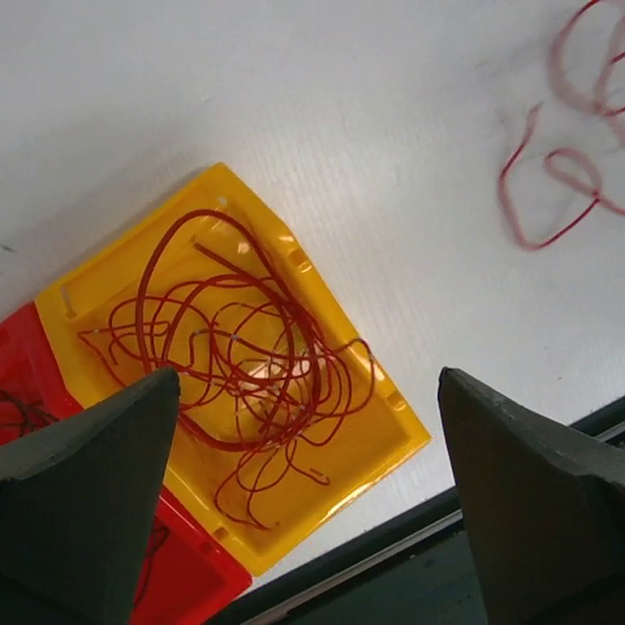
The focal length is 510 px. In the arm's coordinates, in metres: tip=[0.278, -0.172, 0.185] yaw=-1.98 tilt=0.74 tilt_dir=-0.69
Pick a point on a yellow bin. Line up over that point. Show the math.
Yellow bin: at (378, 436)
Going straight down, the gripper lands at: (243, 302)
Gap right in the image ≈ 0.064 m
Gap up in the image ≈ -0.067 m
Image right, in the arm's axes = (cos(yaw), sin(yaw)) = (cos(-1.98), sin(-1.98)) = (-0.398, -0.917)
Image up, in the arm's axes = (-sin(yaw), cos(yaw)) = (0.917, -0.398)
Move = gap right * image right + gap up * image up = 0.064 * (-0.398, -0.917) + (-0.067) * (0.917, -0.398) = (-0.087, -0.032) m
Goal = tip + move = (0.278, -0.172) + (-0.087, -0.032) = (0.191, -0.204) m
Length of the move = sqrt((-0.087)^2 + (-0.032)^2) = 0.093 m
Already lined up (within 0.02 m)? 0.093 >= 0.02, so no
